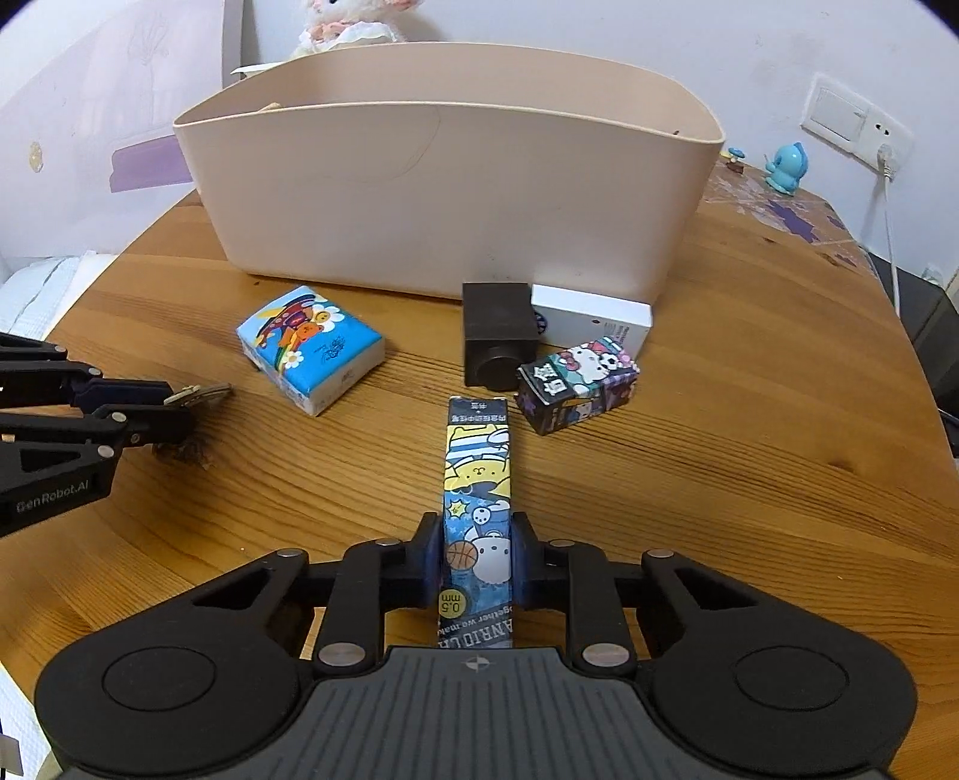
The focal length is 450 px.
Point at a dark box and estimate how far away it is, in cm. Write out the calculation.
Position in the image: (570, 386)
Endpoints: (564, 350), (589, 417)
Size in the image = √((589 − 564)² + (417 − 350)²) = 72 px
Physical size ≈ 3.2 cm
Depth = focal length × physical size / size in the image = 450 × 3.2 / 72 = 20.0 cm
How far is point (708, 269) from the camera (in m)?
0.283
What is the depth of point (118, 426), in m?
0.136
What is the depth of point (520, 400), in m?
0.202
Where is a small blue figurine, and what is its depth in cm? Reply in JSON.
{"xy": [790, 161], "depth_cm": 36.8}
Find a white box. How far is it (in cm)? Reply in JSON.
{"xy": [570, 318], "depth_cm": 20.7}
